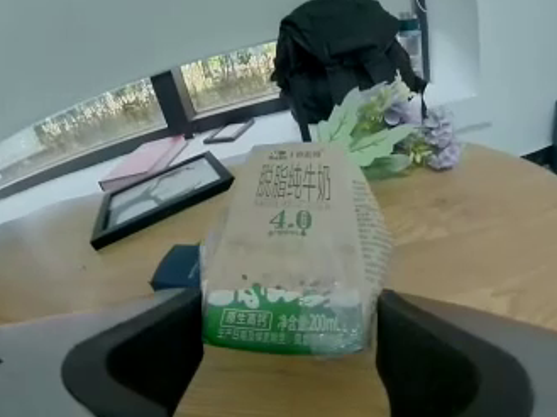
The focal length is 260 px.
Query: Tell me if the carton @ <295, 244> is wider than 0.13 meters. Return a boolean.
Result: false
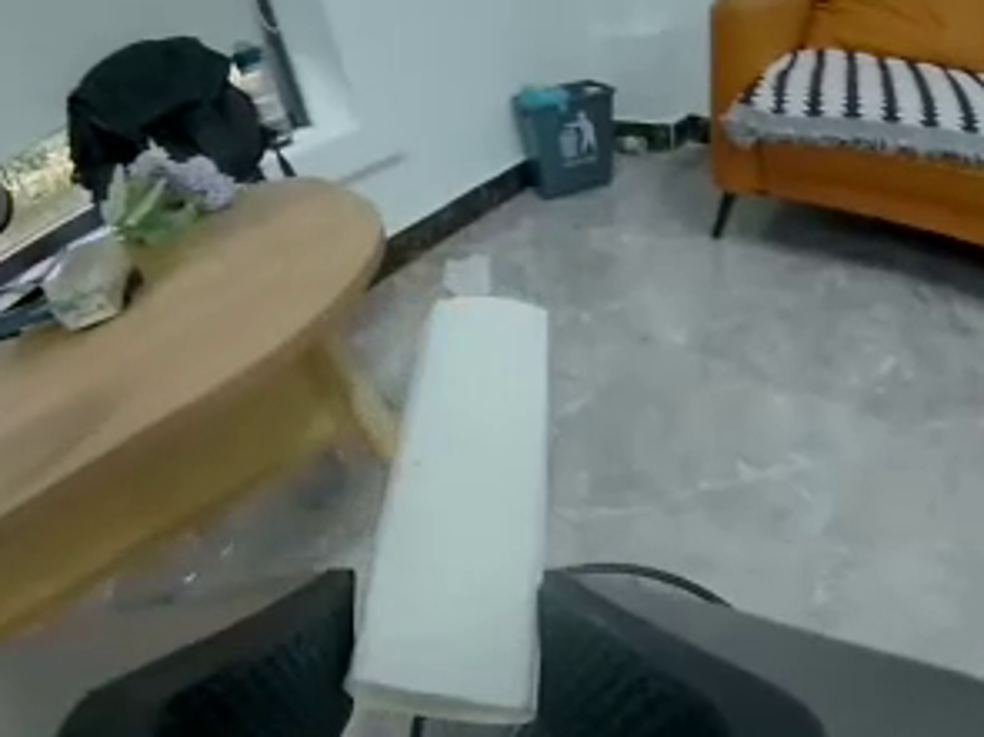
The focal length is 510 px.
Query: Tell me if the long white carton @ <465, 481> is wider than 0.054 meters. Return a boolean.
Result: false
